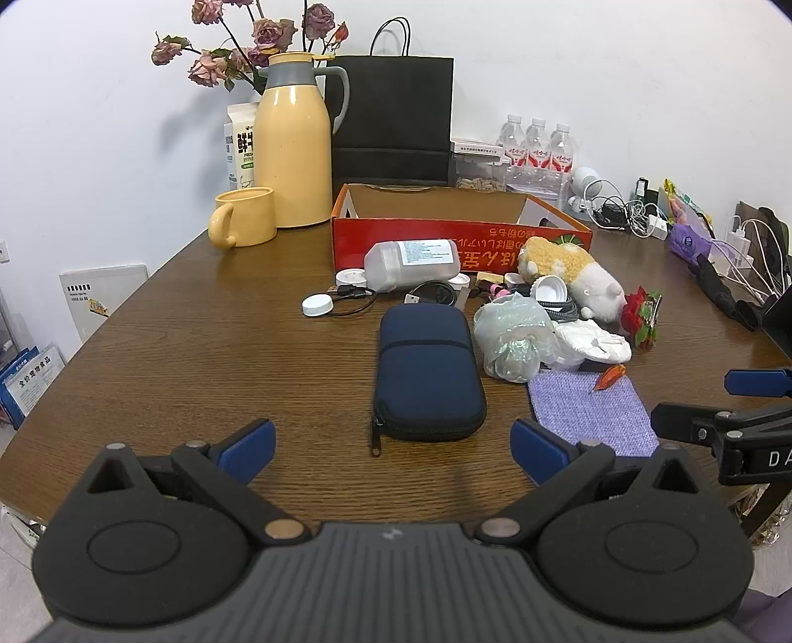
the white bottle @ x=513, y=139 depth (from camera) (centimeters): 74.0
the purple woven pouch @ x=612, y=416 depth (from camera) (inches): 9.3
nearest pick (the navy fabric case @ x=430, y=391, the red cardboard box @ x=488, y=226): navy fabric case
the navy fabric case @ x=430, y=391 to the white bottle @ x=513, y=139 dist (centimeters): 74.1
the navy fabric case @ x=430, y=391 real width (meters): 0.070
